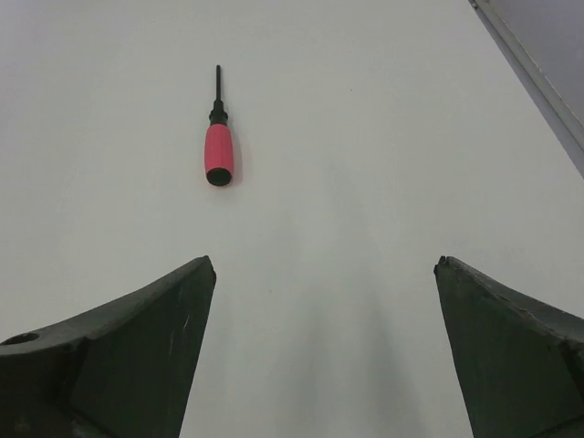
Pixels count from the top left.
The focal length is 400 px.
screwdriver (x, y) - (x=217, y=151)
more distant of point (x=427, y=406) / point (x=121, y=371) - point (x=427, y=406)
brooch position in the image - brooch not visible
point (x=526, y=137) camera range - 328mm
